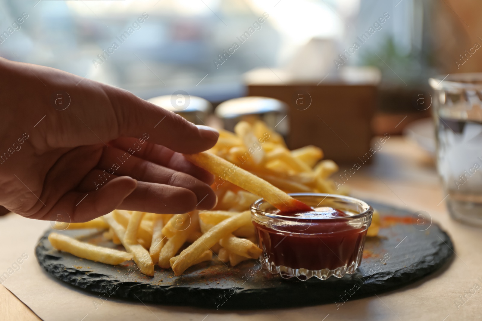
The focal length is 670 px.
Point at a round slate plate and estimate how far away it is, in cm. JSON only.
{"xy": [258, 285], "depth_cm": 35.8}
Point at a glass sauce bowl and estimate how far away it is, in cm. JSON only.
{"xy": [312, 236], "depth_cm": 35.3}
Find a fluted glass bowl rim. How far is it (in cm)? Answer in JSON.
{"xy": [325, 195], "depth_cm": 40.8}
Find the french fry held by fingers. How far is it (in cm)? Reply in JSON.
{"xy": [247, 181], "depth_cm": 37.8}
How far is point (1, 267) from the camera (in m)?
0.40
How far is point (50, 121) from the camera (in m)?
0.35
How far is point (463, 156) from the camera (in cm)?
46.1
